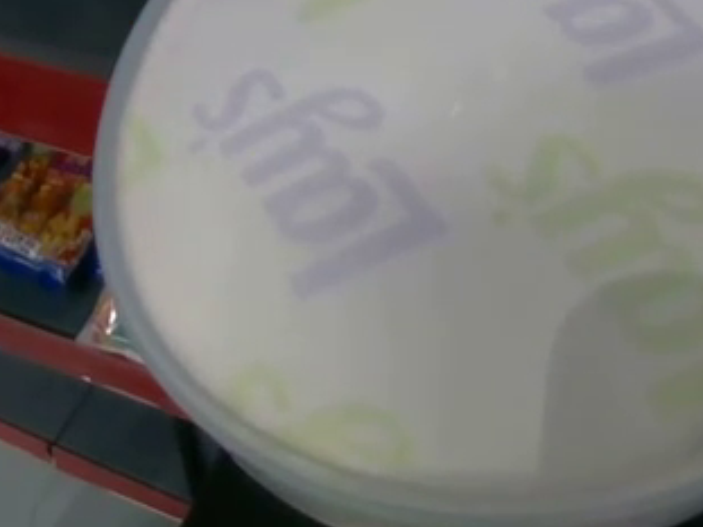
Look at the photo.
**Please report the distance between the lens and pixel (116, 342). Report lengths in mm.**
742 mm

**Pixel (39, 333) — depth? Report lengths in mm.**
767 mm

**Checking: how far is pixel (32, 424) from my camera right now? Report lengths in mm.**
1175 mm

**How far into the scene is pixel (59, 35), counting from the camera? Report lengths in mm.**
355 mm

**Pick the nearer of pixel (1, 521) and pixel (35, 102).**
Pixel (35, 102)

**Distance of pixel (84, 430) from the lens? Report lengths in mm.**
1157 mm

